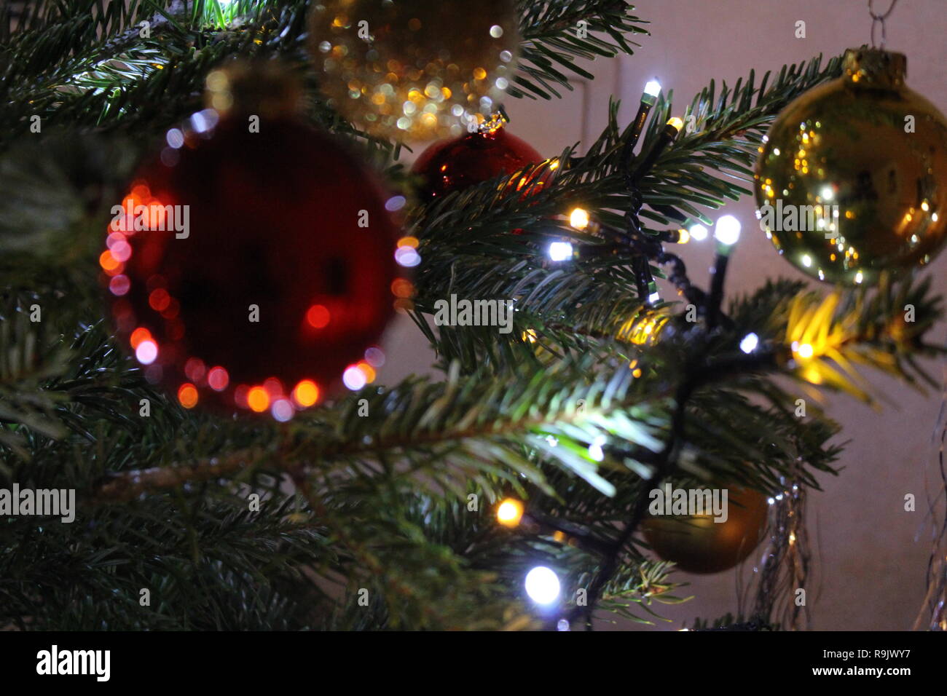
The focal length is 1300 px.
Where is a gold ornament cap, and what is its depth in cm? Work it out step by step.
Pixel: (254, 90)
Opposite edges: (207, 87), (301, 93)
Size in pixels = sqrt((301 - 207)^2 + (93 - 87)^2) = 94 px
Actual size: about 2.0 cm
Distance = focal length * actual size / size in pixels = 1300 * 2.0 / 94 = 27.7 cm
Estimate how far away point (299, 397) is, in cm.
27.0
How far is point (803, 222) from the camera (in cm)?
38.7
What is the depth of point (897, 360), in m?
0.241
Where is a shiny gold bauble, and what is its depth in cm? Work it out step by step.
Pixel: (710, 534)
Opposite edges: (653, 550), (765, 519)
Size in pixels = sqrt((765 - 653)^2 + (550 - 519)^2) = 116 px
Actual size: about 5.4 cm
Distance = focal length * actual size / size in pixels = 1300 * 5.4 / 116 = 60.5 cm
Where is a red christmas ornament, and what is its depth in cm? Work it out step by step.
Pixel: (251, 263)
Opposite edges: (220, 76), (280, 419)
Size in pixels = sqrt((280 - 220)^2 + (419 - 76)^2) = 348 px
Actual size: about 7.1 cm
Distance = focal length * actual size / size in pixels = 1300 * 7.1 / 348 = 26.5 cm
